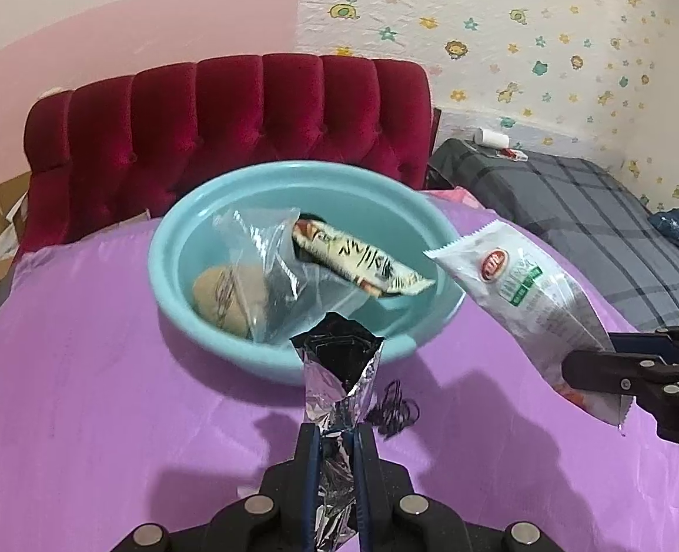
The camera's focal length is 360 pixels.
Prompt: Give me the range from the camera to the crumpled silver foil wrapper at x=339, y=370. A rough figure will do. Tell me briefly.
Response: 0.12 m, roughly.

Prompt: How far off is the cream printed snack packet at x=363, y=264 from whoever took this picture? A rough figure will do. Tell me briefly.
Response: 0.32 m.

Prompt: Give me the depth of the round table at x=104, y=405. A rough figure will do. Tell me briefly.
Response: Approximately 0.25 m.

Prompt: Answer this for the image: the spot at x=231, y=431 closer to the camera than the spot at x=297, y=49?
Response: Yes.

Prompt: I'm trying to figure out if the spot at x=535, y=428 or the spot at x=213, y=106 is closer to the camera. Which? Answer in a sentence.
Response: The spot at x=535, y=428 is closer to the camera.

Prompt: Is the camera more than 0.8 m away from the spot at x=446, y=366?
Response: No.

Prompt: Between the spot at x=48, y=157 and the spot at x=514, y=97, which is at greater depth? Answer in a sentence.
Response: The spot at x=514, y=97 is farther.

